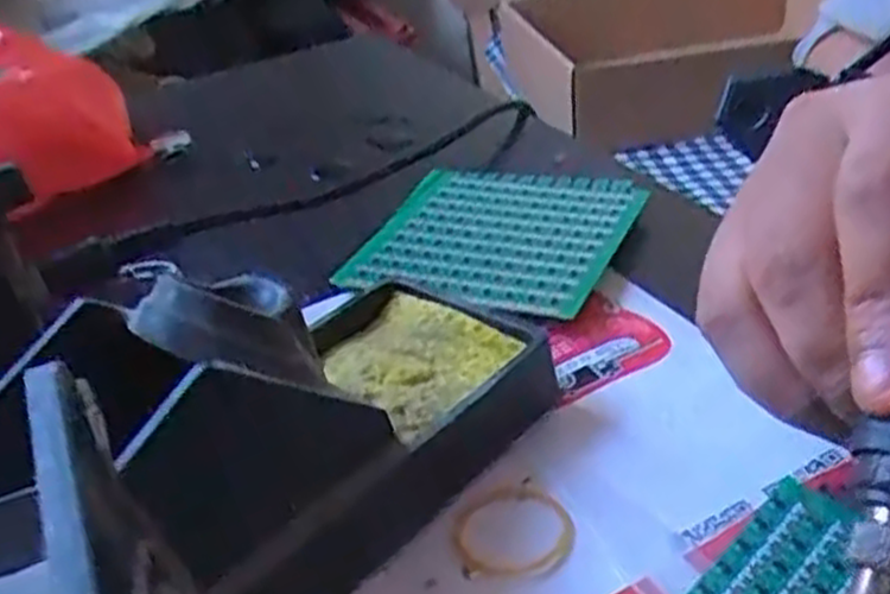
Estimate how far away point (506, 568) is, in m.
0.243
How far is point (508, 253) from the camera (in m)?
0.363
